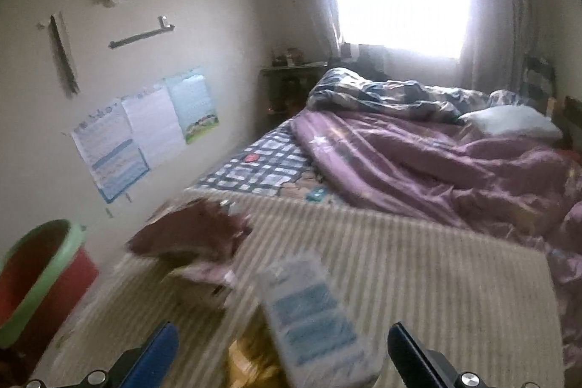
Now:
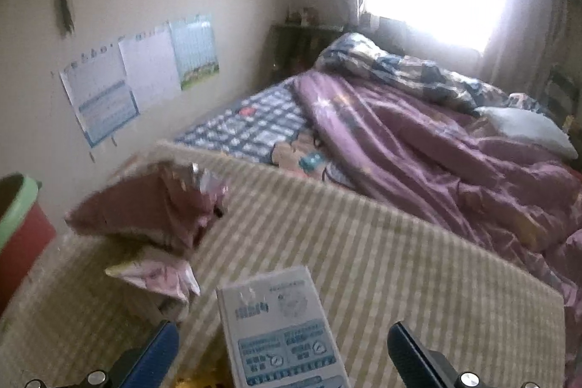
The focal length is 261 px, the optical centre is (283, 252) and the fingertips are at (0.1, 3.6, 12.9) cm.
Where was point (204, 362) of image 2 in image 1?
[248, 330]
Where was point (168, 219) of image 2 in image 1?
[209, 237]
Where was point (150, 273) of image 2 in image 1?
[203, 270]
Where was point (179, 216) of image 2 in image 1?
[219, 233]
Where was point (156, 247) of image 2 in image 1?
[202, 258]
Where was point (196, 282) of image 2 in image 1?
[236, 278]
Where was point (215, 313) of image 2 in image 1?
[252, 299]
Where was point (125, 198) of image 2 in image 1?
[172, 226]
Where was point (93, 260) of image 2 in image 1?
[146, 279]
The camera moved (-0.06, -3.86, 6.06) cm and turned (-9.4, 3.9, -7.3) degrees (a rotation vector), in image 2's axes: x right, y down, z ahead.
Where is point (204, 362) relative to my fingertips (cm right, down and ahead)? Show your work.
In image 1: (248, 330)
Lens distortion: too large to triangulate
Estimated depth ≈ 14.1 cm
Right of the camera ≈ -4.7 cm
Down from the camera ≈ 6.6 cm
From the fingertips = (right, down, depth) − fingertips = (-4.7, 6.6, 14.1) − (0.1, 3.6, 12.9) = (-4.8, 3.0, 1.2) cm
Between the fingers? no
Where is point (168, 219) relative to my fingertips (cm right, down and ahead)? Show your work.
In image 1: (209, 237)
Lens distortion: small
With the camera's turn undone = (209, 237) rotated by (9.4, -3.9, 7.3) degrees = (193, 181)
Disparity in y = 181 − 219 = -38 px
Pixels from centre = 181 − 252 = -71 px
Depth = (focal length × move down − pixels from centre × move ahead) / disparity = (261 × (-3.86) − (-71) × 6.06) / (-38) = (-1007.46 − (-430.26)) / (-38) = -577.2 / (-38) = 15.2 cm
Right of the camera ≈ -7.3 cm
Down from the camera ≈ -2.1 cm
From the fingertips = (right, down, depth) − fingertips = (-7.3, -2.1, 15.2) − (0.1, 3.6, 12.9) = (-7.4, -5.7, 2.3) cm
Between the fingers? no
